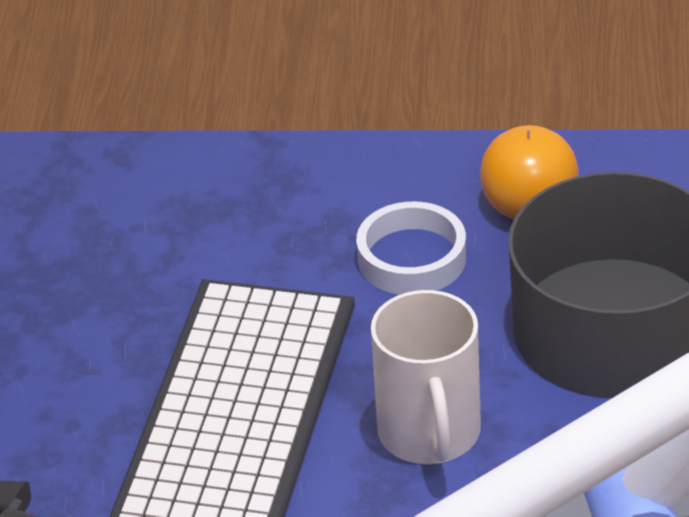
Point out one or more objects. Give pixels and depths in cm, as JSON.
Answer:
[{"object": "mug", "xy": [426, 376], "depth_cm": 227.2}]

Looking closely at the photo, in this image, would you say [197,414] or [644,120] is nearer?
[197,414]

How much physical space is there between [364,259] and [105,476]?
0.301m

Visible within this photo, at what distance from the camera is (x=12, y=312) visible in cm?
249.1

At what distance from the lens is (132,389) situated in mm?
2414

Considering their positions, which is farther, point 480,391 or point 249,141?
point 249,141

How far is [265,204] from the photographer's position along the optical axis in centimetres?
257.7

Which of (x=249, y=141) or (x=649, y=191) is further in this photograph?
(x=249, y=141)

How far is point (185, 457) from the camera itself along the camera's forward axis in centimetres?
232.9

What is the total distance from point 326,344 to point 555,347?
191 mm

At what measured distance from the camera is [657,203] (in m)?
2.444

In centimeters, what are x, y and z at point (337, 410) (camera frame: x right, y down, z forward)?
(-0.6, 12.1, 238.4)

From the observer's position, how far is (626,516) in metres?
2.008

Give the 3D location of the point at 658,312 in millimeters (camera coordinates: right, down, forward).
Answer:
(243, 42, 2319)

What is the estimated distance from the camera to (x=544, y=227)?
244.7 centimetres

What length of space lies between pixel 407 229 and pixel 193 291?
19.3cm

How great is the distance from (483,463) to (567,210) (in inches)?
9.60

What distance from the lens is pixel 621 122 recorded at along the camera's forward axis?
384.9 cm
